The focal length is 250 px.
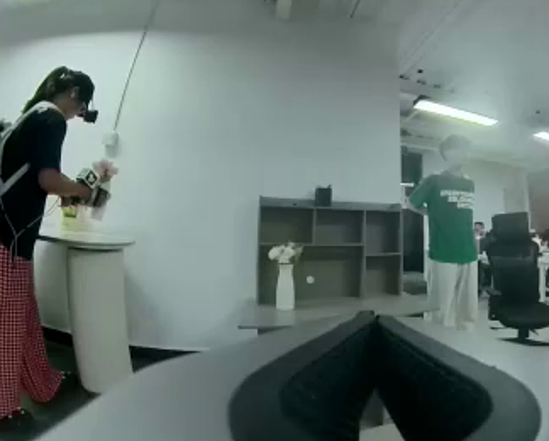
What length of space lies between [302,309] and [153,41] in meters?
2.085

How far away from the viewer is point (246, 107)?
1.677m

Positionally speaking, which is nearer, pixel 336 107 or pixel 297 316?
pixel 297 316

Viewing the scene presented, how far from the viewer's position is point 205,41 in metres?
1.701

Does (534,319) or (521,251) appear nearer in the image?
(534,319)

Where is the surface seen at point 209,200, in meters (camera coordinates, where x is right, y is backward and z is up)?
(-0.403, -1.654, 0.115)

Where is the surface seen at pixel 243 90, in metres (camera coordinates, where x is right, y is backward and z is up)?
(-0.254, -1.682, 0.864)

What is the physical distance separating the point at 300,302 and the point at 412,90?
2.868 meters

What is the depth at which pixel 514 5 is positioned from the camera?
3.278 ft

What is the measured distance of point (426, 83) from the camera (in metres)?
2.499

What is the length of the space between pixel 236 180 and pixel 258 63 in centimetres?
85.7

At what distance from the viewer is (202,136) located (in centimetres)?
166.9

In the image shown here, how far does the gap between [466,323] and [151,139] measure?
8.262 ft

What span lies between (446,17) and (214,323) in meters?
2.946

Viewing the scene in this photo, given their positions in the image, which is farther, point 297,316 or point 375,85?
point 375,85

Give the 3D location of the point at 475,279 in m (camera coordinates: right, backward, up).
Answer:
(1.379, -1.430, -0.473)

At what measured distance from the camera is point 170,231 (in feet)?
5.399

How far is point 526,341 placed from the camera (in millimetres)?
1336

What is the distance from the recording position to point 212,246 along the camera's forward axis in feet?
5.391

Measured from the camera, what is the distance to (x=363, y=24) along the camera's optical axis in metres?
1.729

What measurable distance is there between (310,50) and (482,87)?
7.890ft
